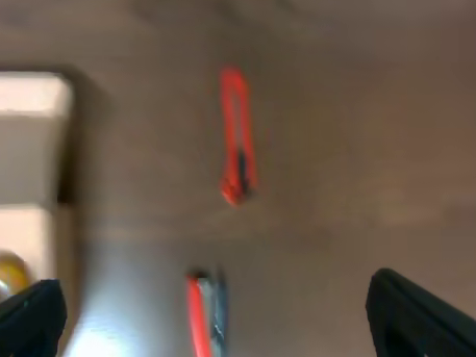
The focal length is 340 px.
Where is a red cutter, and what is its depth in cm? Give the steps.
Position in the image: (239, 182)
Edges: (239, 71), (239, 203)
Span in pixels = 203 - 71 = 132 px
Real span ≈ 15.4 cm
Distance = focal length · real span / span in pixels = 340 · 15.4 / 132 = 39.7 cm
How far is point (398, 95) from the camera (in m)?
0.431
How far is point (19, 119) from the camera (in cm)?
35.4
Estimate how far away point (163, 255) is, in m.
0.372
